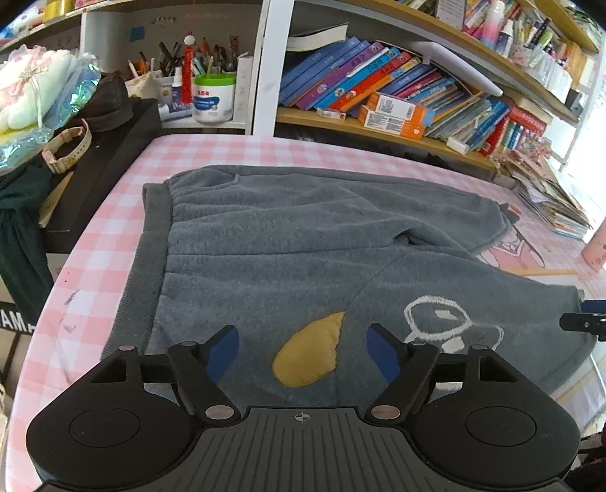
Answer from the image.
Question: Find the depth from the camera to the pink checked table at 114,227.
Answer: around 25.8 cm

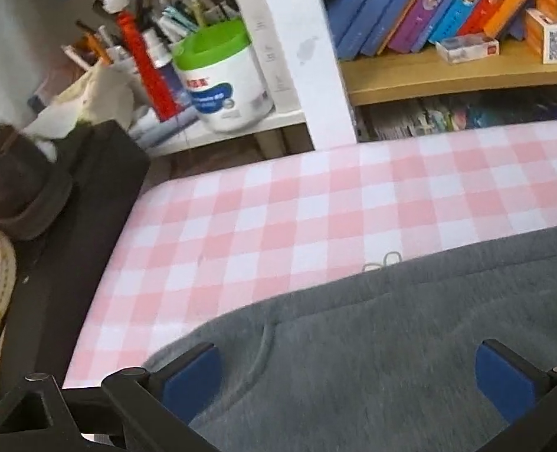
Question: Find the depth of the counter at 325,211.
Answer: around 33.7 cm

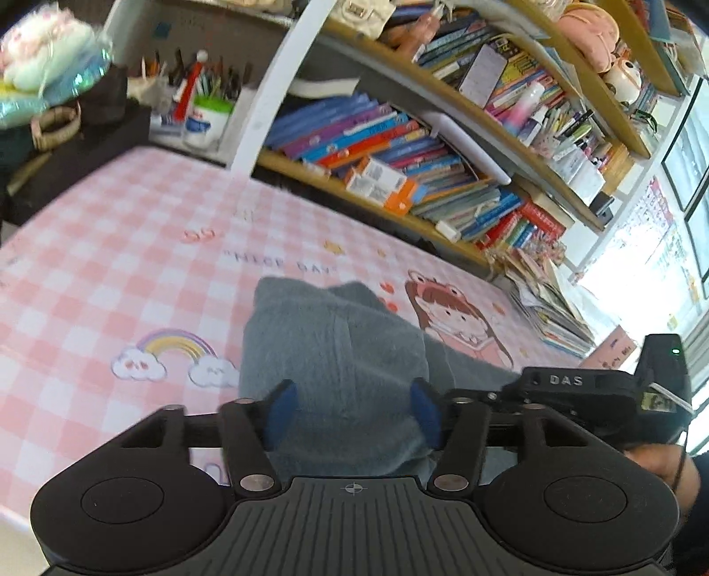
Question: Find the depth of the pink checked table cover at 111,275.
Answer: around 24.0 cm

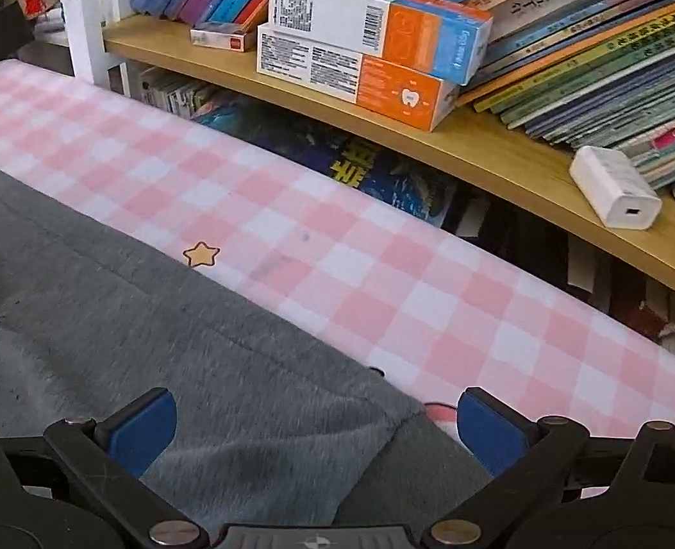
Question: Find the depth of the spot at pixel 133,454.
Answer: around 9.2 cm

